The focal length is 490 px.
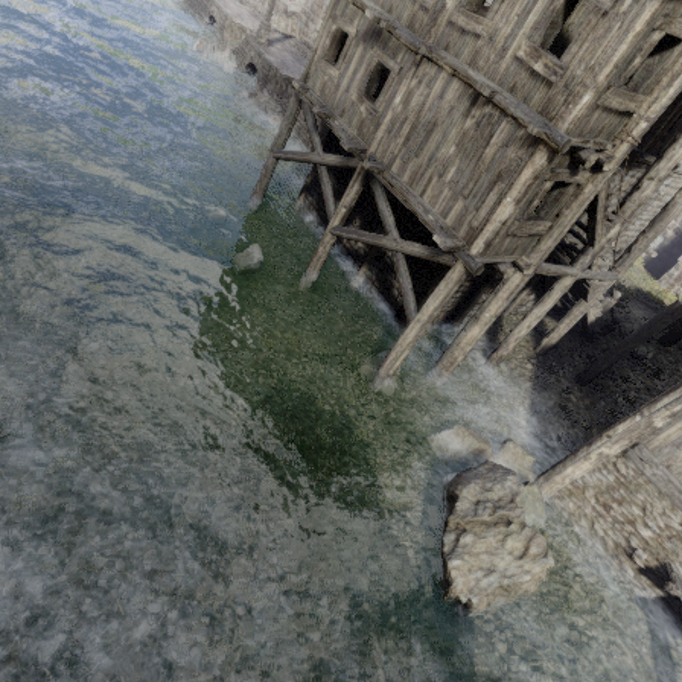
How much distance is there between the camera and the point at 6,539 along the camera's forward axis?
718 centimetres

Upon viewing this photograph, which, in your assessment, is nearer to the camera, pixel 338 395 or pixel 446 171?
pixel 446 171

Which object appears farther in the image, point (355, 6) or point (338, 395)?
point (355, 6)

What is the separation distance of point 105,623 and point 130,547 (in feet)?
4.28

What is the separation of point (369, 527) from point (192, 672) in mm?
4699

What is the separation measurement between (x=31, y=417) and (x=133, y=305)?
14.9 ft

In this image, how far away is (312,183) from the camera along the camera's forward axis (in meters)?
20.1

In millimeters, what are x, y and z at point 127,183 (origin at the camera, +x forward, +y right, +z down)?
(17283, -7751, -5617)

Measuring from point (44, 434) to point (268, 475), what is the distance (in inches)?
183

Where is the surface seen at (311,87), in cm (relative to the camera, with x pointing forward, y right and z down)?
(1653, -108, -815)

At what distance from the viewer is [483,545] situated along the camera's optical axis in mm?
9532

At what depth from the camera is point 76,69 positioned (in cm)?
2270

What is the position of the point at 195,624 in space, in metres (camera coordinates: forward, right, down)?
(7.55, -2.44, 4.75)

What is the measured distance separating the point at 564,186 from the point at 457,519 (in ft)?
25.9

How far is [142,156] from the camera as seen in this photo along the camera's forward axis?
18.9 m

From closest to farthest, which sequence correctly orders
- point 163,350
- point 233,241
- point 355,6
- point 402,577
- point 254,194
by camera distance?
point 402,577 < point 163,350 < point 355,6 < point 233,241 < point 254,194

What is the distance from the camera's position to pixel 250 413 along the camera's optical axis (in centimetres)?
1166

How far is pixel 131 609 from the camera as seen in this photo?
7.29 metres

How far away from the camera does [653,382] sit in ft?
59.4

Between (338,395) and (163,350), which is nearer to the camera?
(163,350)

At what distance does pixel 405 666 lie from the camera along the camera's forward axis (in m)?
8.59

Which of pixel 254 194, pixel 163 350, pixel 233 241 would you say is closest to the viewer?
pixel 163 350

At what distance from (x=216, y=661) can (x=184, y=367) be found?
670cm
